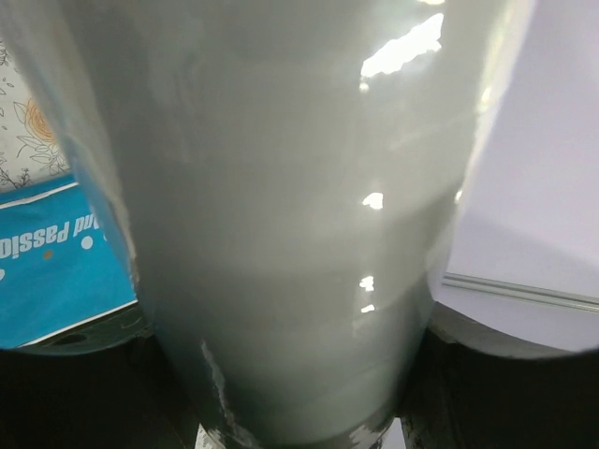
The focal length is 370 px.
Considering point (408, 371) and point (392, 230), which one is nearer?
point (392, 230)

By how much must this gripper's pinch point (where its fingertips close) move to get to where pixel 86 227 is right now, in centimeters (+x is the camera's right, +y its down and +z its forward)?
(-19.1, -1.9, 17.6)

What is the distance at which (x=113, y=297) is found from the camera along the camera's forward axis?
363mm

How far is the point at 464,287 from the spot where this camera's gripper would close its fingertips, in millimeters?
935

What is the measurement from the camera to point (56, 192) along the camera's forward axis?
0.294 m

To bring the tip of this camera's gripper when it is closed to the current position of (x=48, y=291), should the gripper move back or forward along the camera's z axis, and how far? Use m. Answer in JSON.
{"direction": "forward", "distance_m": 0.149}

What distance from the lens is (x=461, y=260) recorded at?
91.8 cm

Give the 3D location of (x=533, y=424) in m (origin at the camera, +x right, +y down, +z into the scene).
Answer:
(0.030, 0.026, 0.047)

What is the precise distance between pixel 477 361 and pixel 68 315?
35.1 cm

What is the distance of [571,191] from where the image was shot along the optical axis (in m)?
0.644

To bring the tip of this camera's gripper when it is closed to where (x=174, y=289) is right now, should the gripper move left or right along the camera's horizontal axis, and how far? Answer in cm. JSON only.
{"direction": "left", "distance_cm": 1.9}

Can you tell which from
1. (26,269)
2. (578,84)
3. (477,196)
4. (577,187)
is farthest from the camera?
(477,196)

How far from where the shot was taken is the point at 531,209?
70.6cm

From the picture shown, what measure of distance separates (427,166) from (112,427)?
0.222 ft

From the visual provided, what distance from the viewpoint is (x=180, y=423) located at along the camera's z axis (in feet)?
0.302

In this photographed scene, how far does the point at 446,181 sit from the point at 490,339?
1.55 inches

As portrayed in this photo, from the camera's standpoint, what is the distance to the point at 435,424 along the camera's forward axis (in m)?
0.073

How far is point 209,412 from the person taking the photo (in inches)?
3.20

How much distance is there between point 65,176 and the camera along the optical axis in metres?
0.308

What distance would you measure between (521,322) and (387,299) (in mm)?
1001

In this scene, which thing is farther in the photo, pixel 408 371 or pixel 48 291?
pixel 48 291

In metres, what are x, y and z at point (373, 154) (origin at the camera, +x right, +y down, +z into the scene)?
(0.010, -0.010, 0.049)

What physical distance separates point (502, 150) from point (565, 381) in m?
0.678

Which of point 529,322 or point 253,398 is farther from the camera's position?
point 529,322

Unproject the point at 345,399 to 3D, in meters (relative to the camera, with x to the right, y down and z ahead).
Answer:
(0.009, 0.035, 0.075)

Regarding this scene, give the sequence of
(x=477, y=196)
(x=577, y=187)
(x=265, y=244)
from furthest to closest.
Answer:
1. (x=477, y=196)
2. (x=577, y=187)
3. (x=265, y=244)

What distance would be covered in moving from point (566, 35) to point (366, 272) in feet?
1.888
